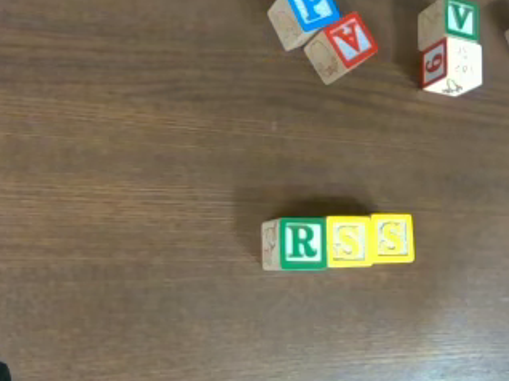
Find the true width of the wooden cube located at 343,45. Use a full sentence.
For the wooden cube located at 343,45, the width is 41 mm.

Distance of the wooden cube located at 343,45 from the lens? Use a full sentence.
The estimated depth of the wooden cube located at 343,45 from the camera is 334 mm.

